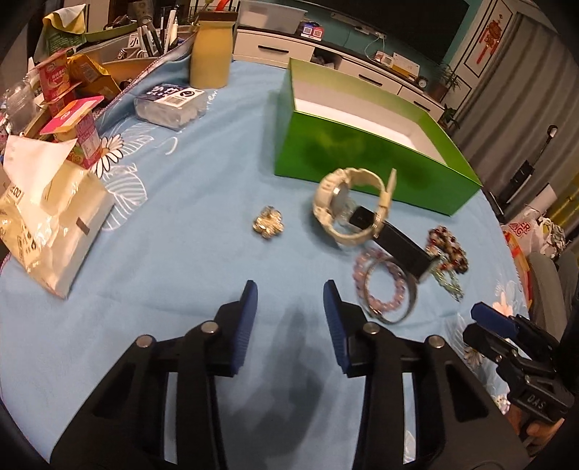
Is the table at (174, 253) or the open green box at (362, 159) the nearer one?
The table.
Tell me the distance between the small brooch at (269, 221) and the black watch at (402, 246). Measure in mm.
112 mm.
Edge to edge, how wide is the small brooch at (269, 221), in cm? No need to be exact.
2 cm.
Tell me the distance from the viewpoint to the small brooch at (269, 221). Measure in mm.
167 mm.
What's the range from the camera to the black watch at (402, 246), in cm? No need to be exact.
17 cm.
